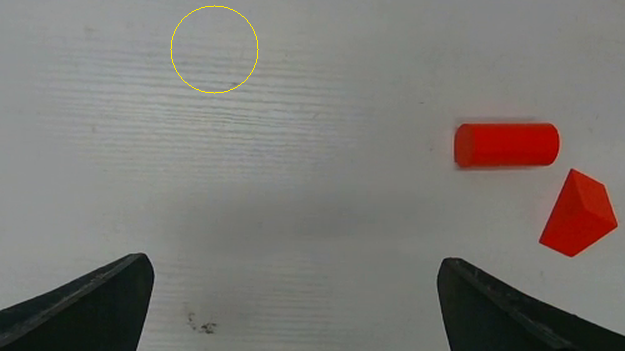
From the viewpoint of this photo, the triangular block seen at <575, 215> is 26.8 centimetres away.
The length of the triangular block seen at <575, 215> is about 4.6 centimetres.
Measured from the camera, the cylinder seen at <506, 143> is 25.5 centimetres away.
